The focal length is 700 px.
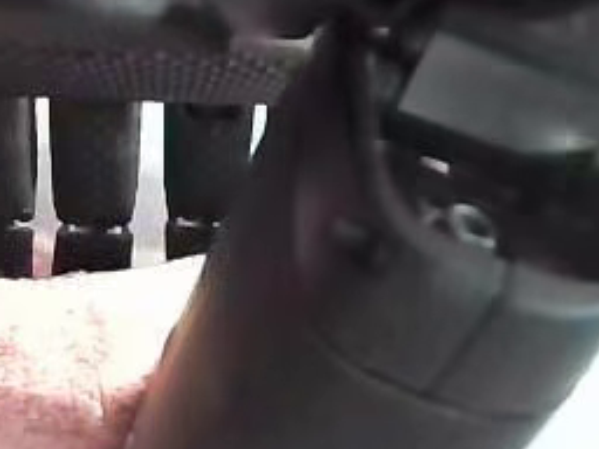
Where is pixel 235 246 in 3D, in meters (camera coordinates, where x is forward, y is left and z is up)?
(0.066, 0.006, -0.002)

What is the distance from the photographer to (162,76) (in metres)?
0.083

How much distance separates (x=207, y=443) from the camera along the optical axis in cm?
6.8

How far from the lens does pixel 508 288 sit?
0.178ft

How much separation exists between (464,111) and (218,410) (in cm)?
3.5

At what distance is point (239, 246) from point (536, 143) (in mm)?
26

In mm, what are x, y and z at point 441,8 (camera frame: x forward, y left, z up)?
(56, -10, 16)

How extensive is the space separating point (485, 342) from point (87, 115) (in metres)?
0.073

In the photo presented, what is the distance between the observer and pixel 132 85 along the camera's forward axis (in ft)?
0.279

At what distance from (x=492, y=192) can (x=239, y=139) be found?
0.064 meters

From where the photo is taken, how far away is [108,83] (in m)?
0.084

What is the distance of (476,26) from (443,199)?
1.3 cm

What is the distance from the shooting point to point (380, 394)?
0.196 feet

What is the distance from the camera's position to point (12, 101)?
99 millimetres

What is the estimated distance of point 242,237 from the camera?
6.5 centimetres

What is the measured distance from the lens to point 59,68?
0.260 feet

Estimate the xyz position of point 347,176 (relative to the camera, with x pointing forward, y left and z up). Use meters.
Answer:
(0.056, -0.003, 0.004)
